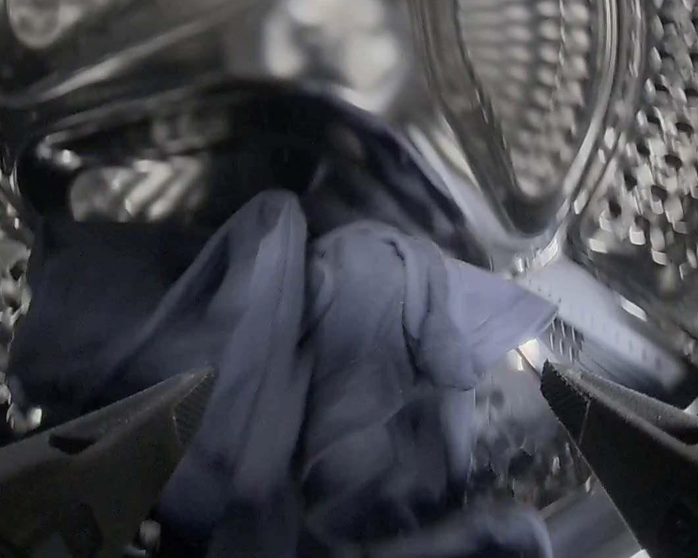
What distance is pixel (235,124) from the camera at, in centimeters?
~18.5 cm
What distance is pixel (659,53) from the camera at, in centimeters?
~16.0 cm
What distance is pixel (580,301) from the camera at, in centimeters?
~20.9 cm
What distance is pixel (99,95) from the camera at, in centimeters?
~16.2 cm
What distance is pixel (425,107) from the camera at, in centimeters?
~18.5 cm
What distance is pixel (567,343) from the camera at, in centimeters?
~20.9 cm
